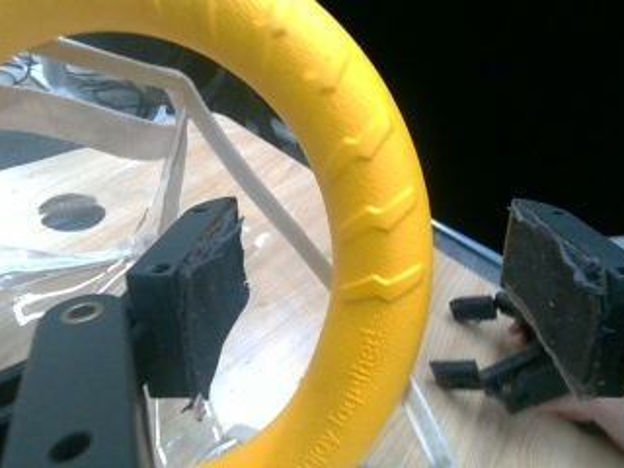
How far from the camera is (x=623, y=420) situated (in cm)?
30.4

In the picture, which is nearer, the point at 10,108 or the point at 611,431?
the point at 10,108

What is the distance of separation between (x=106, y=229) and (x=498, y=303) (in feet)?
1.192

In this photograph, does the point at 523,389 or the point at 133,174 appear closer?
the point at 523,389

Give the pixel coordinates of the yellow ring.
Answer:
(363, 195)

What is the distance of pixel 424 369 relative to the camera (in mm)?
358

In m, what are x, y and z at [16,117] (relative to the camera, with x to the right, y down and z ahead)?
(-0.153, -0.061, 0.233)

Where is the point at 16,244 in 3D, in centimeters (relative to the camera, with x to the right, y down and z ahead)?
(-23.4, 0.9, 35.7)

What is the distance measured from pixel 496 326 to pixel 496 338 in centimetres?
1.5

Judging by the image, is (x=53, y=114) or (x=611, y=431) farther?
(x=611, y=431)

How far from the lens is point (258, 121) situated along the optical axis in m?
1.606

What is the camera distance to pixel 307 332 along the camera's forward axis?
35.9 cm

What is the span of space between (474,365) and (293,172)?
12.35 inches

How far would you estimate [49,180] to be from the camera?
422mm

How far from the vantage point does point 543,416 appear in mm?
348

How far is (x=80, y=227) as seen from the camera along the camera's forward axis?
38.8 cm

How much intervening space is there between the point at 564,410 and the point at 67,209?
0.464 metres

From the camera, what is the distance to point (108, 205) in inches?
16.37
